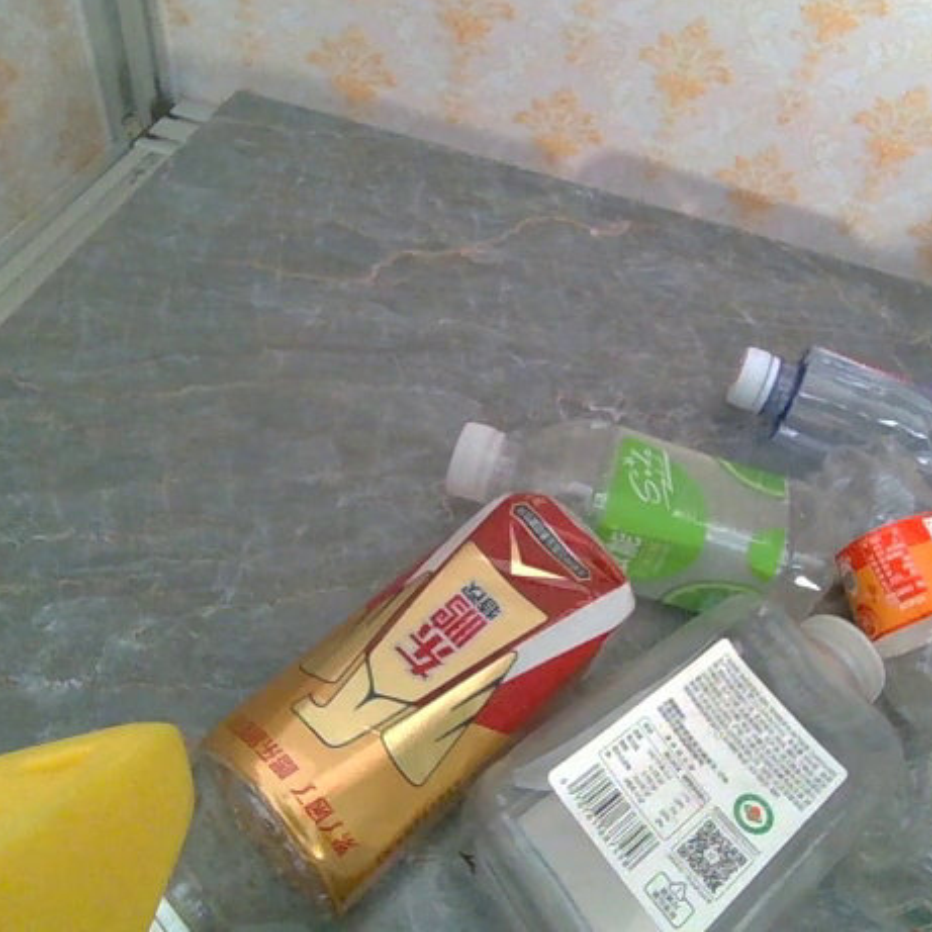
Ignoring sideways offset, the white label seen at (706, 775) is ahead of the fingertips along the tool axis by 0.113 metres.
The white label seen at (706, 775) lies to the gripper's right.
Seen from the hand camera, aiming at the white label seen at (706, 775) calls for a shift down.
